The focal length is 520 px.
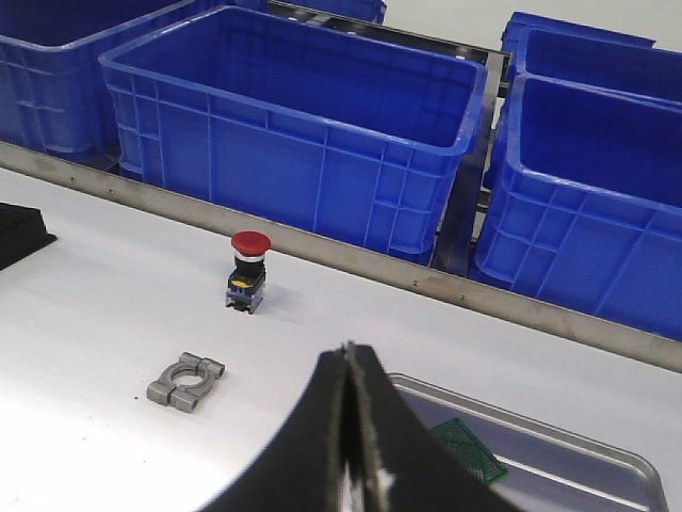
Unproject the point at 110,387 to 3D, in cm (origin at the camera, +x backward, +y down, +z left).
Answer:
(-42.4, 11.5, 18.2)

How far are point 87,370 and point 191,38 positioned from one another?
0.512 metres

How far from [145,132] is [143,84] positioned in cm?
6.2

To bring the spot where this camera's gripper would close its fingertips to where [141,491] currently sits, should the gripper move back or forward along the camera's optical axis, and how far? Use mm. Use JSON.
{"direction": "forward", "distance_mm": 237}

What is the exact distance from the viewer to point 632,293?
1.831 feet

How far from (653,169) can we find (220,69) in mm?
676

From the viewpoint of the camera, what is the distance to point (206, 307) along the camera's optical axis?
532 mm

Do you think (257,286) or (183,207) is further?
(183,207)

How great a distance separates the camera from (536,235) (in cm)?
55.1

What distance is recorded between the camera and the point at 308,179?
599 mm

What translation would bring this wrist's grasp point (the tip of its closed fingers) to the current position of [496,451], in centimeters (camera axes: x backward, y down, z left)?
(-31.5, 13.8, -12.6)

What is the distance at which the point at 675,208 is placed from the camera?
19.55 inches

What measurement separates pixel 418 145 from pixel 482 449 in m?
0.288

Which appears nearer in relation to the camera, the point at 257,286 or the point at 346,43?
the point at 257,286

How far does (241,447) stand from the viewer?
15.60 inches

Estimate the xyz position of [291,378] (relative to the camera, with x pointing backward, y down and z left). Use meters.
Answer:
(-0.466, 0.119, 0.041)

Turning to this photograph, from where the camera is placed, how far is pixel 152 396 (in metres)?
0.416

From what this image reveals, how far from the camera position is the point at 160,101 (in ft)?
1.958

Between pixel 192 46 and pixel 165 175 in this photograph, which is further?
pixel 192 46

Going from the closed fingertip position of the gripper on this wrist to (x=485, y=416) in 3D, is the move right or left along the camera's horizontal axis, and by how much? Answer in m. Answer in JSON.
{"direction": "right", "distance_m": 0.127}

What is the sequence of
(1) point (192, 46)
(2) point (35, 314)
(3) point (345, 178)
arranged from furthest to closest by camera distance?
1. (1) point (192, 46)
2. (3) point (345, 178)
3. (2) point (35, 314)

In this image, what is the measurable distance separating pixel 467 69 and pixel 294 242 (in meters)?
0.372

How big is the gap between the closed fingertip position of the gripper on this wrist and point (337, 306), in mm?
456

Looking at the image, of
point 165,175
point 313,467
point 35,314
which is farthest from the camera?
point 165,175

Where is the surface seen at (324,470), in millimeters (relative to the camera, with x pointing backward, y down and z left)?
(-70, 30, 2)

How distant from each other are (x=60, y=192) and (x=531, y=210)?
0.577m

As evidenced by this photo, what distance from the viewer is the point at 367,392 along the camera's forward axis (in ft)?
0.301
